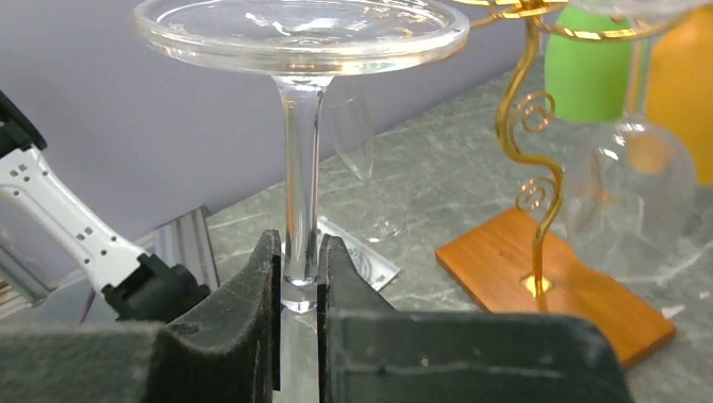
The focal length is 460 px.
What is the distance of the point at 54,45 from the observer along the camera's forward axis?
588mm

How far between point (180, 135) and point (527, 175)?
526 millimetres

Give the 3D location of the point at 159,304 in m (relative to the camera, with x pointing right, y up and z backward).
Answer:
(-0.204, -0.106, -0.466)

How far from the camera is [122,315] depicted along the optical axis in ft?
1.504

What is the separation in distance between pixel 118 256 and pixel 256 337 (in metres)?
0.469

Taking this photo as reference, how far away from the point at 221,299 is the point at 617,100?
1.358 feet

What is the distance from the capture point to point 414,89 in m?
0.836

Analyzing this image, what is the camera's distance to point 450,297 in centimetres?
53.6

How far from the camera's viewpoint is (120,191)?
72.9 centimetres

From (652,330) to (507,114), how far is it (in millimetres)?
250

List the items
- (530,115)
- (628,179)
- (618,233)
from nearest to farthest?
(628,179)
(618,233)
(530,115)

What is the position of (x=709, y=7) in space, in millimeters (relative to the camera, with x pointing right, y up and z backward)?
(220, 121, -297)

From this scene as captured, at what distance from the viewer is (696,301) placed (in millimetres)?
462

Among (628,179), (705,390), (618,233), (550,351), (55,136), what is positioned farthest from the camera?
(55,136)

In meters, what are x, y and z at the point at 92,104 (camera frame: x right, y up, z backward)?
(-0.386, 0.141, -0.643)

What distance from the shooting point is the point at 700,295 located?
1.530 ft

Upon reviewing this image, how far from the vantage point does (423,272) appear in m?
0.573

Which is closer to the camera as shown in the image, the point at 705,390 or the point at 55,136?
the point at 705,390

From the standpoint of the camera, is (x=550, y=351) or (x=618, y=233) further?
(x=618, y=233)

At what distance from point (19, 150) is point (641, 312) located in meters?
0.651

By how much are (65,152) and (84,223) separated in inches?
10.26

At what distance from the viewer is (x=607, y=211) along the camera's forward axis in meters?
0.302

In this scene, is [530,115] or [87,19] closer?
[530,115]
